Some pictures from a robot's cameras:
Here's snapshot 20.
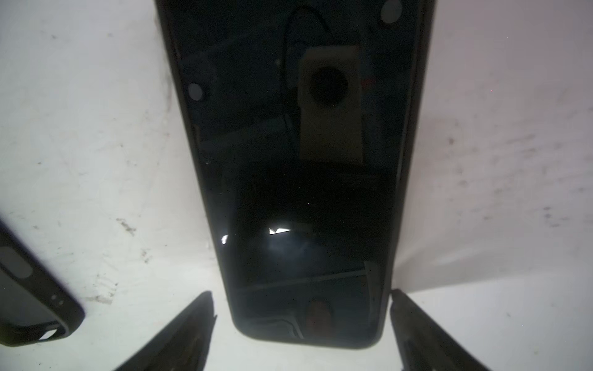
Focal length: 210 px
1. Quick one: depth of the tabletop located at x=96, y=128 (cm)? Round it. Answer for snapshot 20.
I'd say 9 cm.
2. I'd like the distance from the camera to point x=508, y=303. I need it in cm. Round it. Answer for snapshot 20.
About 10 cm.
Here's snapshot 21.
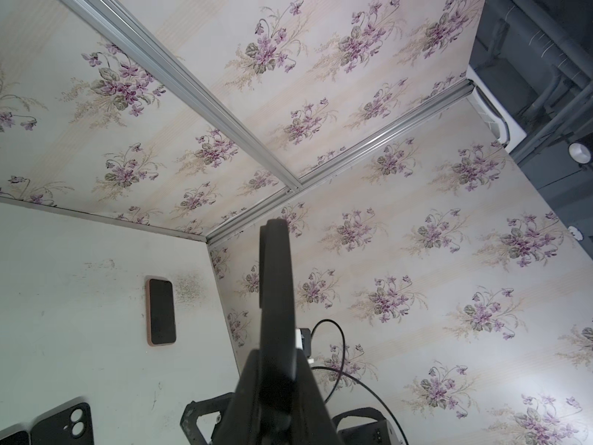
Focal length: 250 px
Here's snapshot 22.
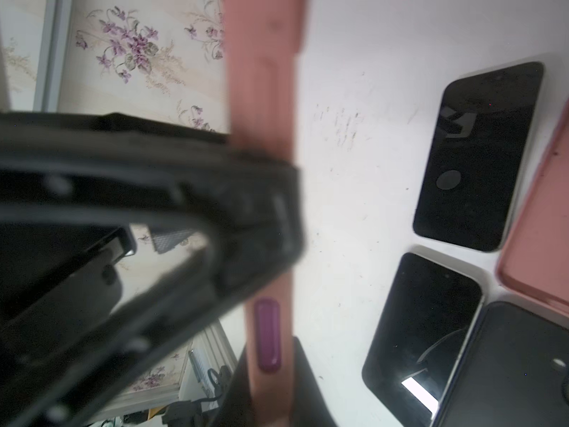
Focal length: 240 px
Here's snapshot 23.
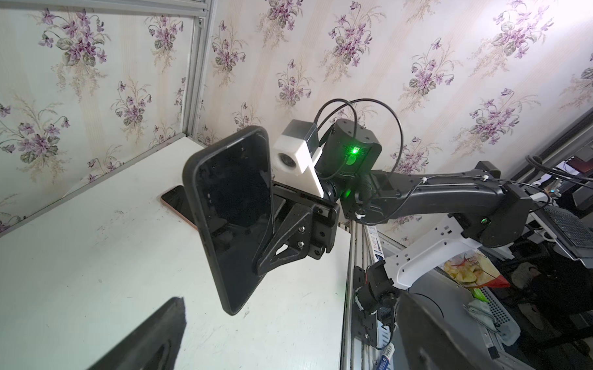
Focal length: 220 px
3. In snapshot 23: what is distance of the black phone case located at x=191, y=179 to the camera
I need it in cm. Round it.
That's 12 cm.
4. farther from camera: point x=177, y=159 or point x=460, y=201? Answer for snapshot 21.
I'd go with point x=460, y=201.
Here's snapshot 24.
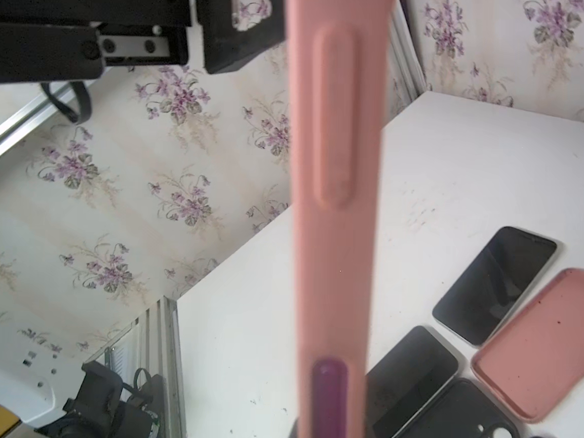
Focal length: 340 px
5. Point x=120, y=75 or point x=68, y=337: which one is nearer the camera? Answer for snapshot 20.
point x=120, y=75
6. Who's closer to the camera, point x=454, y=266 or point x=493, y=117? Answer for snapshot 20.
The closer one is point x=493, y=117.
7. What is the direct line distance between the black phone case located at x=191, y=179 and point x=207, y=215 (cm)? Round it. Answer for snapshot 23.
The distance is about 3 cm.
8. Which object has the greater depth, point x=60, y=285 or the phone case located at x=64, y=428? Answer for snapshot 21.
Point x=60, y=285 is deeper.
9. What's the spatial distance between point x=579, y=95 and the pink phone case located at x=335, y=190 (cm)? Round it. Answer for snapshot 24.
approx 62 cm
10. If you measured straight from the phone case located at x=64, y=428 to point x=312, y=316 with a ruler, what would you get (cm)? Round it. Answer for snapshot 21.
I'd say 61 cm.
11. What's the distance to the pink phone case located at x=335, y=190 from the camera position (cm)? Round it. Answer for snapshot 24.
Around 4 cm.
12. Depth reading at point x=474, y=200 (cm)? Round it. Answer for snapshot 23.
Depth: 36 cm.
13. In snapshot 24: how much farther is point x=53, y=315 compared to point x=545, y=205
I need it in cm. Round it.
My estimate is 34 cm.
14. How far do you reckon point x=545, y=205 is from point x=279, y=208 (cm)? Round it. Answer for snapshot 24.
Close to 54 cm.
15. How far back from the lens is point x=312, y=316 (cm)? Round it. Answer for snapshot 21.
Depth: 82 cm.
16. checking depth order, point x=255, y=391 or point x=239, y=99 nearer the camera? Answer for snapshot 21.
That would be point x=255, y=391.
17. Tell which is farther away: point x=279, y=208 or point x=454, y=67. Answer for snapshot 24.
Farther: point x=279, y=208
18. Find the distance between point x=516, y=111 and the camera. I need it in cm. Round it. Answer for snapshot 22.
About 21 cm from the camera.
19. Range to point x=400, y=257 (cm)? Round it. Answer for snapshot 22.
About 27 cm from the camera.
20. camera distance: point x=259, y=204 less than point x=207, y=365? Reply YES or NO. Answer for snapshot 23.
YES.
